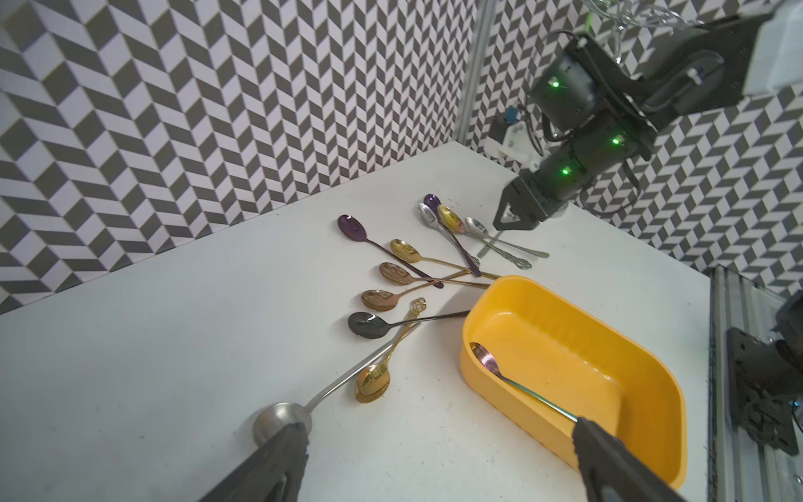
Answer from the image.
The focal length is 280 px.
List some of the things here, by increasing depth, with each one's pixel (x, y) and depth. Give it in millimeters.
1. silver spoon: [272, 419]; 282 mm
2. gold spoon: [372, 382]; 312 mm
3. silver spoon: [485, 358]; 343 mm
4. black spoon: [364, 324]; 354 mm
5. gold spoon: [379, 300]; 390 mm
6. yellow plastic tray: [540, 341]; 405 mm
7. copper spoon: [396, 274]; 427 mm
8. gold spoon: [403, 250]; 461 mm
9. purple spoon: [350, 227]; 484 mm
10. iridescent spoon: [449, 218]; 532 mm
11. silver spoon: [427, 216]; 543 mm

